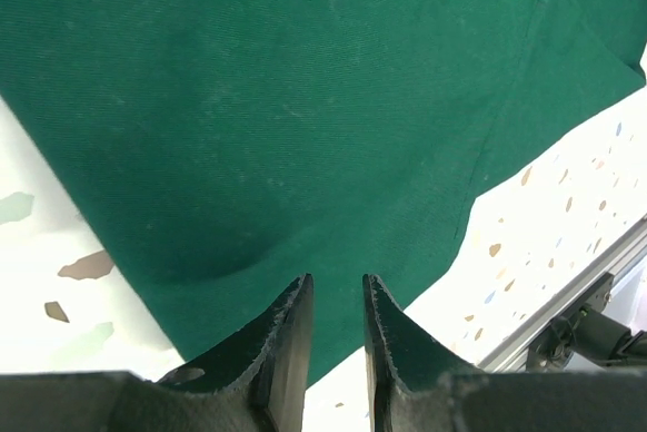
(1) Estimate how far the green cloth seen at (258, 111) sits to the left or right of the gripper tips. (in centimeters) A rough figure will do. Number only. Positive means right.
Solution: -3
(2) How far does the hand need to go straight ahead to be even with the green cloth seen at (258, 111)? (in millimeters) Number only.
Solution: 57
